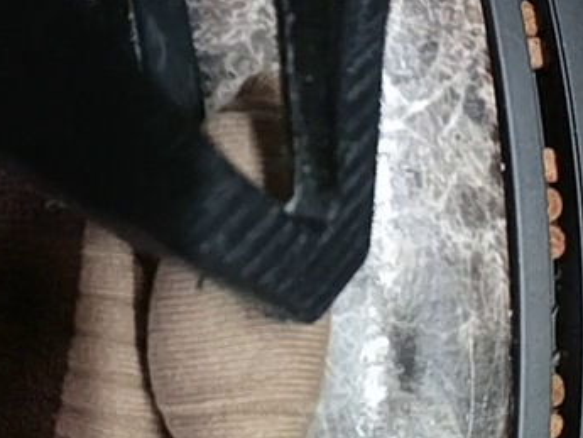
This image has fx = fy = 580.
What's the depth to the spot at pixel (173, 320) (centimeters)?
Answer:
8.2 centimeters
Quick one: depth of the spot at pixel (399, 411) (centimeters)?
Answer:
11.1 centimeters
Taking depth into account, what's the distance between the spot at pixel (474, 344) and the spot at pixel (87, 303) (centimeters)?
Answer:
7.6 centimeters
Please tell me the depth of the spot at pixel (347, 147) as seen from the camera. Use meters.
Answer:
0.064 meters
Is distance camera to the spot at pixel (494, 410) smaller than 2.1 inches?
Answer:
no
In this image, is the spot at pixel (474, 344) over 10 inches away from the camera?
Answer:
no
